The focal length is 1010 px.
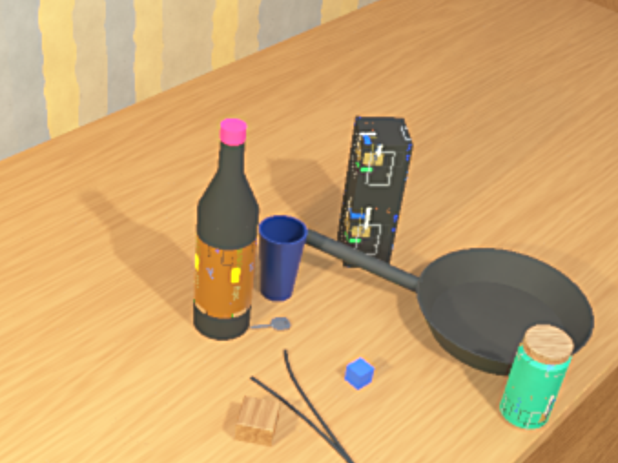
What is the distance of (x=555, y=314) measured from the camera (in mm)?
1413

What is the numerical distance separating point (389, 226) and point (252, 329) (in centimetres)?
24.8

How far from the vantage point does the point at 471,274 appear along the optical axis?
1.450m

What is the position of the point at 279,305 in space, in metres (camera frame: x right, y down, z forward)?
(-0.040, 0.101, 1.374)

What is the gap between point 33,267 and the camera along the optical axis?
138.5 cm

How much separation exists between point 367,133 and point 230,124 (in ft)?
0.839

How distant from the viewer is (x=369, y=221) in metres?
1.409

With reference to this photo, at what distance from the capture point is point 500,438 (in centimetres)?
121.8

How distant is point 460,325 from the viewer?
1373mm

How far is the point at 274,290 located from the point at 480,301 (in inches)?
11.55

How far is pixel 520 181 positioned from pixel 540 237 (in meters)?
0.154

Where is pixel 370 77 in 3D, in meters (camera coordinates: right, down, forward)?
(0.116, -0.287, 1.923)

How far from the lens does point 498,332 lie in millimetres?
1369

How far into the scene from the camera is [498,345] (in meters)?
1.348

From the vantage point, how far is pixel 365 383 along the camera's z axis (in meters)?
1.263

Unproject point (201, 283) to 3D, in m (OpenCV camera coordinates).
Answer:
(-0.135, 0.066, 1.262)

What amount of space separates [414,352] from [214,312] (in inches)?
10.67

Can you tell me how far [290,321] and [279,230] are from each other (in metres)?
0.125
